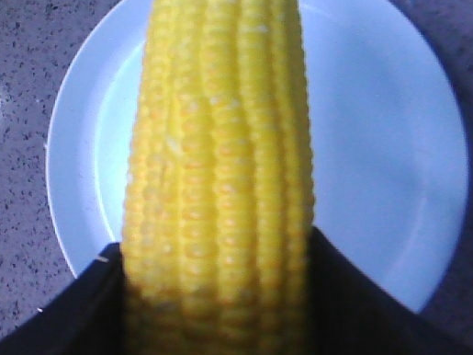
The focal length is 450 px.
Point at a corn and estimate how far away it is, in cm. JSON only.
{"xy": [219, 202], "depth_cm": 9.1}
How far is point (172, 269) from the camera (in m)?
0.089
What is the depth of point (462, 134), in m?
0.175
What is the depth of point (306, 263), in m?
0.100
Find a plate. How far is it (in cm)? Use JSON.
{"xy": [388, 137], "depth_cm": 19.5}
